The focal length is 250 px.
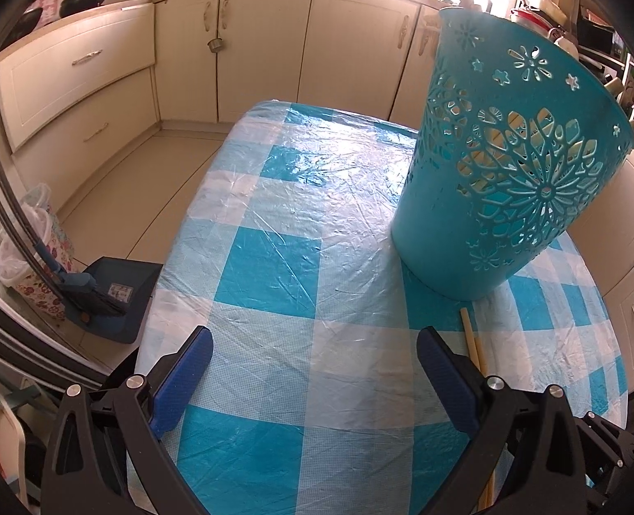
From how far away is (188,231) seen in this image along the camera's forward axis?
0.15m

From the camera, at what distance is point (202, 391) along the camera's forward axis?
98mm

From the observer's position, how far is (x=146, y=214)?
2.318 feet

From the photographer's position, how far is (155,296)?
0.399 ft

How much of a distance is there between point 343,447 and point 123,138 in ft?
4.29

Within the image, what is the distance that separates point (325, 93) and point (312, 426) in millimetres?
1019

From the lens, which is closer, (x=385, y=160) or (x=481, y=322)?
(x=481, y=322)

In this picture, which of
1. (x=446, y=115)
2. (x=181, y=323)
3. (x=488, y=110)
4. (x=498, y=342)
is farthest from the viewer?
(x=498, y=342)

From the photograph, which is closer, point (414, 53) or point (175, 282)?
point (175, 282)

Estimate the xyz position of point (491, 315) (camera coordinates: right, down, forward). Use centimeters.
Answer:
(12.7, 4.2, 15.0)

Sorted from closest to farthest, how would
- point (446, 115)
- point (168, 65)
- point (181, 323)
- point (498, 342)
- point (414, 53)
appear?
point (446, 115)
point (181, 323)
point (498, 342)
point (414, 53)
point (168, 65)

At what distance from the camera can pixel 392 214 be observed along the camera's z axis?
196mm

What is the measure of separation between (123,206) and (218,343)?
918mm

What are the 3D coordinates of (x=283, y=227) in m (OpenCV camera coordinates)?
(-0.022, -0.020, 0.168)

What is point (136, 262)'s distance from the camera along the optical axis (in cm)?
58.5

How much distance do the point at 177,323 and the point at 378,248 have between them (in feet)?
0.44

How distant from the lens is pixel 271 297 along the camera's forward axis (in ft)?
0.45

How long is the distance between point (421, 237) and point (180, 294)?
0.14 meters

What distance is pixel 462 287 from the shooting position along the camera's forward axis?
0.466 ft

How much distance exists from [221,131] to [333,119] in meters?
0.99

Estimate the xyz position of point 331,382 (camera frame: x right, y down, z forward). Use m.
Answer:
(0.007, 0.061, 0.113)

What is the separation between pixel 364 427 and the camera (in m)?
0.10

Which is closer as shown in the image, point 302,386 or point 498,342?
point 302,386
